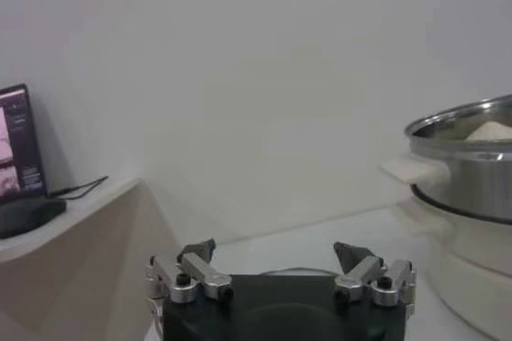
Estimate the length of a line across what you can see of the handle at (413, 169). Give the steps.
Physical size ~ 6.5 cm
Opposite edges: (382, 169), (448, 169)
Apparent size = 448 - 382 = 66 px
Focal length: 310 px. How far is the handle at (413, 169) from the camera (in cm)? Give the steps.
Depth = focal length * physical size / apparent size = 310 * 6.5 / 66 = 30.5 cm
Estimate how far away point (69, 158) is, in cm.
67.7
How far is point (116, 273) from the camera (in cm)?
73.9
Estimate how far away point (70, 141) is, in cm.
66.8
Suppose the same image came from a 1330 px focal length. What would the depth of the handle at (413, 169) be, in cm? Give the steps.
Depth = focal length * physical size / apparent size = 1330 * 6.5 / 66 = 131.0 cm
